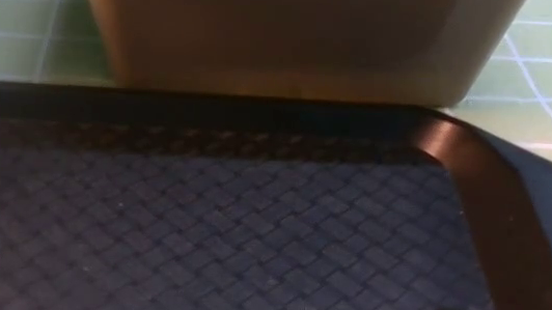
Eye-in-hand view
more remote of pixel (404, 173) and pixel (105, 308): pixel (404, 173)
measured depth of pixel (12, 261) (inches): 13
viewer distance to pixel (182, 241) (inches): 14
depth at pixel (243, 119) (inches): 16
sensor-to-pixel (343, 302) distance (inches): 13
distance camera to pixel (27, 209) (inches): 14
